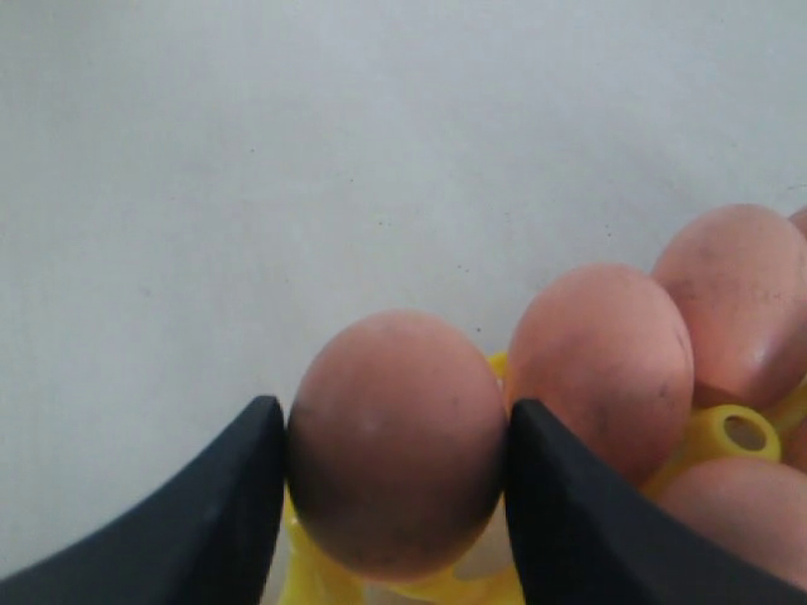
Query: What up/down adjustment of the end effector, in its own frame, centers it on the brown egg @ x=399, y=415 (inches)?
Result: Go 0.6 inches up.
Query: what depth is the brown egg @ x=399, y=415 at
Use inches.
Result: Roughly 3.9 inches from the viewpoint.
